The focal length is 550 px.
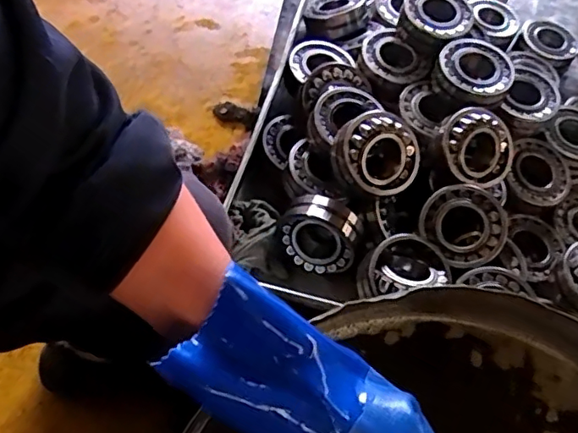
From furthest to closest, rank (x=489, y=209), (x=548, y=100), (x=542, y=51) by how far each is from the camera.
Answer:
(x=542, y=51) → (x=548, y=100) → (x=489, y=209)

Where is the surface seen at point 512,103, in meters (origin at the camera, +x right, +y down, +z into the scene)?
(0.311, -0.157, 0.765)

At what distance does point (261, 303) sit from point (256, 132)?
0.476 metres

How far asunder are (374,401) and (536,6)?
3.128 ft

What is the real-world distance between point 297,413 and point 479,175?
509 millimetres

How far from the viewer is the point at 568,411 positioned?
1.742 feet

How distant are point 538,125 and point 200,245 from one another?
609 millimetres

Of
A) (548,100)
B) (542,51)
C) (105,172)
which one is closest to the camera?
(105,172)

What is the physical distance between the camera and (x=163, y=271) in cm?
33.2

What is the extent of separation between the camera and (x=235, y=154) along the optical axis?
2.974 ft

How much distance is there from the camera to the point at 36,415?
725 mm

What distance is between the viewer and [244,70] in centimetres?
101.2

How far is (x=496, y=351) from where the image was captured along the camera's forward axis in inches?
21.78

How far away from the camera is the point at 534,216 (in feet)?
2.547

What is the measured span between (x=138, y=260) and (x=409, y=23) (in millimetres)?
612

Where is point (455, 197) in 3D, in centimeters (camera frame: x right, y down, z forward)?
(21.2, -2.4, 69.9)

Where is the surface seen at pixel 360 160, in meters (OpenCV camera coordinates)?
(0.088, -0.070, 0.684)

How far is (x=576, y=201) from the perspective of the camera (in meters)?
0.803

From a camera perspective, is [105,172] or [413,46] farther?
[413,46]

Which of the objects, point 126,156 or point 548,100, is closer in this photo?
point 126,156

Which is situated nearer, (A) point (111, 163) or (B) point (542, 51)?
(A) point (111, 163)

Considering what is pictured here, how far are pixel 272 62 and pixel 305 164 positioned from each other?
39.8cm

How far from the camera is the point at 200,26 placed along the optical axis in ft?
3.484
